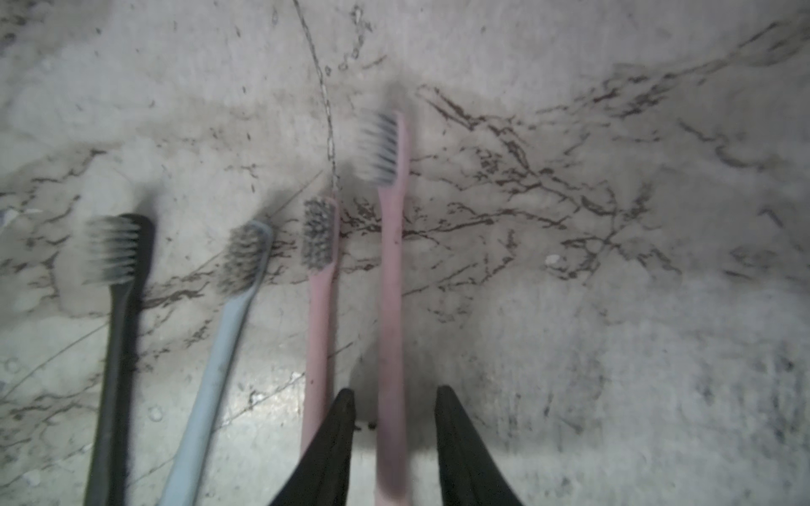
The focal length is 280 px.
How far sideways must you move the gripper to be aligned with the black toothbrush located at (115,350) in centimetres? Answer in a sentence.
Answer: The sideways correction needed to align the end effector with the black toothbrush located at (115,350) is 9.6 cm to the left.
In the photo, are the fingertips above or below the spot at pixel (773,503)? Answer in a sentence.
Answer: The fingertips appear above the spot at pixel (773,503) in the photo.
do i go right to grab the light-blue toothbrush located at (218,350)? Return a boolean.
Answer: False
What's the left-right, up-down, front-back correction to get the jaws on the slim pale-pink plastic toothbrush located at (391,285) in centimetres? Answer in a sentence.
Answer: The TCP reaches the slim pale-pink plastic toothbrush located at (391,285) after a tool-frame translation of 0.2 cm to the left, 3.7 cm up and 1.3 cm forward.
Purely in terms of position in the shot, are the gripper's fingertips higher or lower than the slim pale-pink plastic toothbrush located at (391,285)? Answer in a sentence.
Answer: In the shot, the gripper's fingertips appear lower than the slim pale-pink plastic toothbrush located at (391,285).
